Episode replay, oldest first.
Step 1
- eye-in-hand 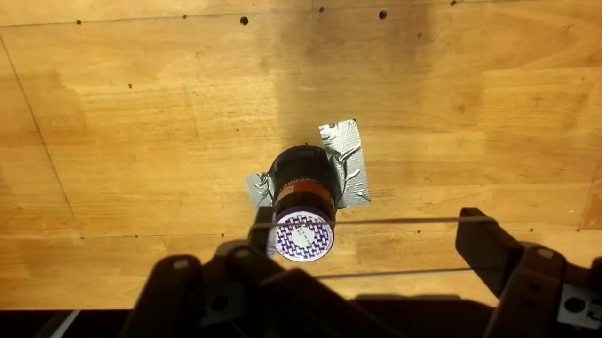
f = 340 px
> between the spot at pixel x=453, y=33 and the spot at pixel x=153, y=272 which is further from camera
spot at pixel x=453, y=33
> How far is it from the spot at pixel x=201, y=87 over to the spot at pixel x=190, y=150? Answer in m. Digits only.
0.091
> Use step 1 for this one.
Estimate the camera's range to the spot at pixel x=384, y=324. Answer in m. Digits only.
0.075
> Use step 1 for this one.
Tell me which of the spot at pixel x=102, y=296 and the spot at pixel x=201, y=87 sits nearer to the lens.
spot at pixel x=201, y=87
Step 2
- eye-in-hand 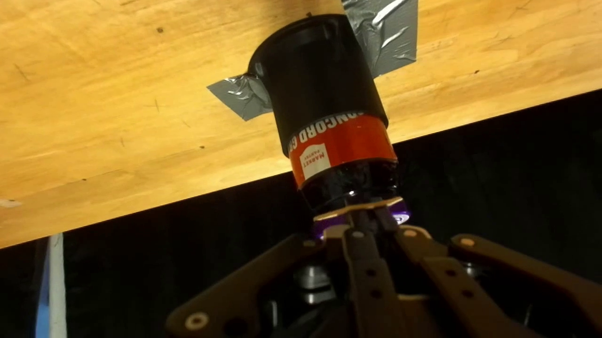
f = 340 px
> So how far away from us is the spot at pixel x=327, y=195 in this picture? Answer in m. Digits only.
0.213
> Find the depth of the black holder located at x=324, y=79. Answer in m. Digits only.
0.228
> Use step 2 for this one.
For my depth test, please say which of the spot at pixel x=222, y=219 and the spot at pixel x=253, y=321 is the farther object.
spot at pixel x=222, y=219
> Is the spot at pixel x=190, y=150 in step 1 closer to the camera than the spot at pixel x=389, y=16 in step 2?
No.
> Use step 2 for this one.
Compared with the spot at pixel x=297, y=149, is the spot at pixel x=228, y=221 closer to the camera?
No.
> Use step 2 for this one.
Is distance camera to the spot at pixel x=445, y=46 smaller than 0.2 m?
No.
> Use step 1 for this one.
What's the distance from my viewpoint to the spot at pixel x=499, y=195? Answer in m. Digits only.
0.479
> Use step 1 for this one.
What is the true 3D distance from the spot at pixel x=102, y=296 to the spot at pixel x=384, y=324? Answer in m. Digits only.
0.658
